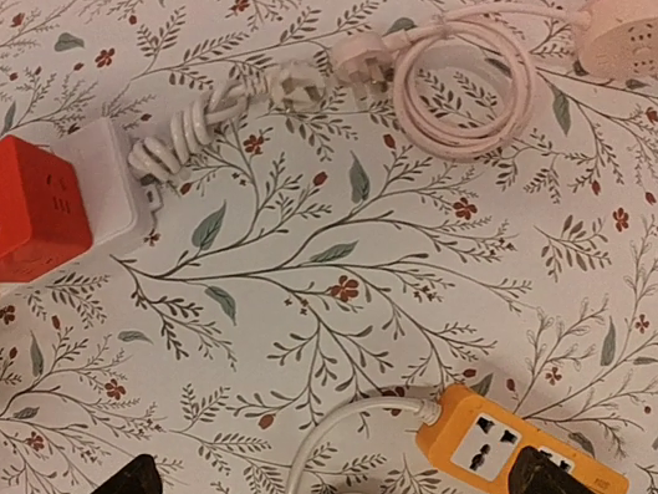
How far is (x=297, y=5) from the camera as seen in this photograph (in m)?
0.273

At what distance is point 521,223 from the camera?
258 millimetres

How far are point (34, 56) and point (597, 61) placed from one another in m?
0.439

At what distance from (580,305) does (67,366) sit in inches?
13.82

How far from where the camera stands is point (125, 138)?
25.2 cm

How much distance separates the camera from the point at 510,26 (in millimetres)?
275

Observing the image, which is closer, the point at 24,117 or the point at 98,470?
the point at 98,470

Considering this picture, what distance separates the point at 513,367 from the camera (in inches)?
9.76

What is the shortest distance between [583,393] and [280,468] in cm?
21.1

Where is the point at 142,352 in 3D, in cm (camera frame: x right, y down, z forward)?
(-11.8, 6.6, 24.5)

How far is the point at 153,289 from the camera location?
0.249m

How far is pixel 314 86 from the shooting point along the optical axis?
26.5 cm

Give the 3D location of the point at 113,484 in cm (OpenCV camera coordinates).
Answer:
(-4.6, 5.0, 7.3)

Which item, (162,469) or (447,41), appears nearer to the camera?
(162,469)

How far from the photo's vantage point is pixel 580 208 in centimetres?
26.1

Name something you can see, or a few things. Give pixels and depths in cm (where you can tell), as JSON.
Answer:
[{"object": "round socket", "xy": [633, 27], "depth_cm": 19.7}, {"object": "red cube", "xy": [18, 208], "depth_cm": 16.8}, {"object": "orange power strip", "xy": [515, 444]}]

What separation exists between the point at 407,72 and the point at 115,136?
0.616 ft
